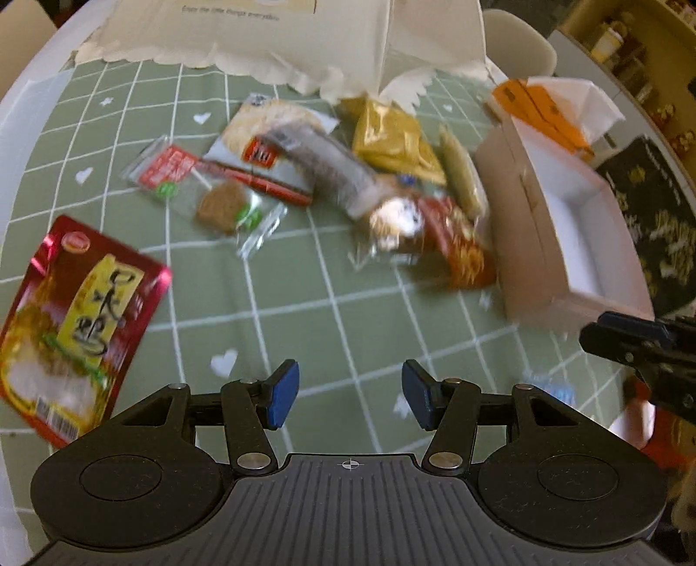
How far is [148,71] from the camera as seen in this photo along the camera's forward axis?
229mm

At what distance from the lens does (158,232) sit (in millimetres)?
176

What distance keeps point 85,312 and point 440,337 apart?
0.217 metres

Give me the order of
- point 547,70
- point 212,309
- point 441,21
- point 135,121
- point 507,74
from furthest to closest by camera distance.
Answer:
1. point 507,74
2. point 547,70
3. point 441,21
4. point 135,121
5. point 212,309

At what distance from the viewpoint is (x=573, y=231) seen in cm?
33.9

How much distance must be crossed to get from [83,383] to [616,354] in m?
0.265

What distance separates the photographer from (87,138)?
182 mm

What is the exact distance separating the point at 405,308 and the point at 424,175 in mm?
107

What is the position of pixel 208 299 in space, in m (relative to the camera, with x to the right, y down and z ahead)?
(-0.080, 0.007, 0.173)

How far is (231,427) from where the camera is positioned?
72mm

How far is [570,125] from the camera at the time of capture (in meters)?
0.322

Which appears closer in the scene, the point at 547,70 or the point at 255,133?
the point at 255,133

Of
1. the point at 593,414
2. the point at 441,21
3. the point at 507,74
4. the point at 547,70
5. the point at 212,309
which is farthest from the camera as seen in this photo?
the point at 507,74

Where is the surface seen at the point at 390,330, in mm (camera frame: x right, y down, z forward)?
(26, 27, 202)

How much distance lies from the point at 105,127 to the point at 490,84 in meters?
0.574

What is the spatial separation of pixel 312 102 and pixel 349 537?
0.314 meters

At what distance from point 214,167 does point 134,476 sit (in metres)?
0.195

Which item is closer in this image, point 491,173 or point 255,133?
point 255,133

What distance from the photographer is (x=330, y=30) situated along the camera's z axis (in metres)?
0.253

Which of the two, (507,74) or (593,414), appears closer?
(593,414)

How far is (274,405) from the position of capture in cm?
9.8

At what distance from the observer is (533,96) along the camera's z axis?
33.5cm

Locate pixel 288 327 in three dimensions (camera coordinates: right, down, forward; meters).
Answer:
(-0.035, 0.023, 0.183)
